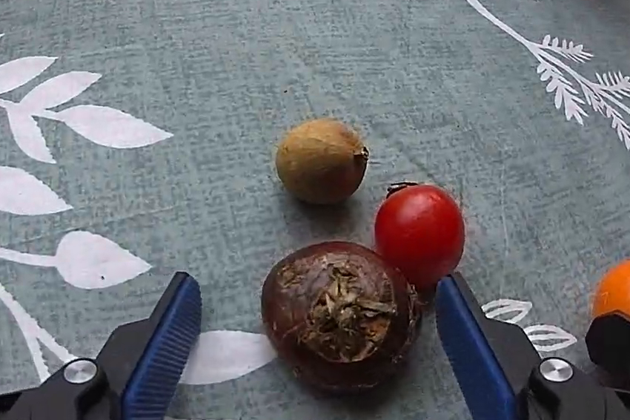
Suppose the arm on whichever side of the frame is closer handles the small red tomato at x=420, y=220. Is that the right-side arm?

yes

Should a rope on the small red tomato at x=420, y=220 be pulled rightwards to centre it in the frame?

no

